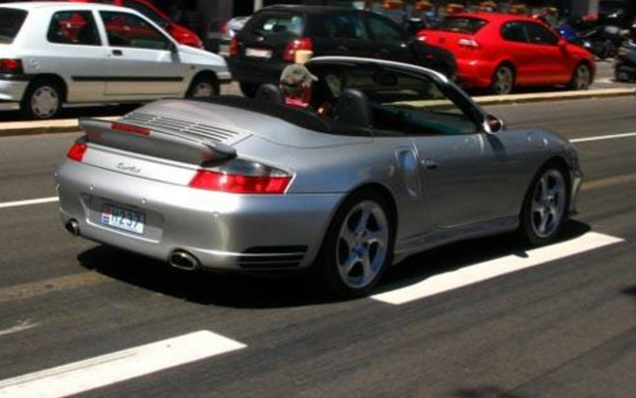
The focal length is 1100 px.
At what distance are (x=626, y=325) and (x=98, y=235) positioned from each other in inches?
128

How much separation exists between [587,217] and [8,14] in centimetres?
788

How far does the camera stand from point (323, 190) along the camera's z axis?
21.0 feet

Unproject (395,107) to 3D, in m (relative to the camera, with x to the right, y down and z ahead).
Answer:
(0.55, -0.65, 7.87)

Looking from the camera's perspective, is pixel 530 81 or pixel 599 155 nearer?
pixel 599 155

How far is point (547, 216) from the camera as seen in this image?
345 inches

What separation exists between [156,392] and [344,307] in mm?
1844

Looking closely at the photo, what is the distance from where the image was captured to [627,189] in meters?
11.9

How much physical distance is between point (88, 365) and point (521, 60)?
1765 cm

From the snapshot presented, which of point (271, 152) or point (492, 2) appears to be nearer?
point (271, 152)

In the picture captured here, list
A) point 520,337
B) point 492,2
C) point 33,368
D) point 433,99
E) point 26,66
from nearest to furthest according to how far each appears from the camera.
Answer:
1. point 33,368
2. point 520,337
3. point 433,99
4. point 26,66
5. point 492,2

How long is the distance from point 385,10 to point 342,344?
1045 inches

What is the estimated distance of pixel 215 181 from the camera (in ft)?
20.4

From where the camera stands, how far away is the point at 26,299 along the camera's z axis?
6.39 m

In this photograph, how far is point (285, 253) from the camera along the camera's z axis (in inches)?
249

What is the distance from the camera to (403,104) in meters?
7.92

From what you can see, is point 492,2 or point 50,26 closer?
point 50,26

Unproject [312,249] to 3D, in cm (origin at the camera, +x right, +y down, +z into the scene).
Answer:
(-3, 29, 642)

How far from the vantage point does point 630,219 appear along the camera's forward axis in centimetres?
1027

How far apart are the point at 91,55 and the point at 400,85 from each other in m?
7.45

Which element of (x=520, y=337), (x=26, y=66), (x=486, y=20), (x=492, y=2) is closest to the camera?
(x=520, y=337)

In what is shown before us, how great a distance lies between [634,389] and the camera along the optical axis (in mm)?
5634

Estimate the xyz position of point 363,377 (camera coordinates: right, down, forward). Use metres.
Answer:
(0.23, 0.89, 5.48)
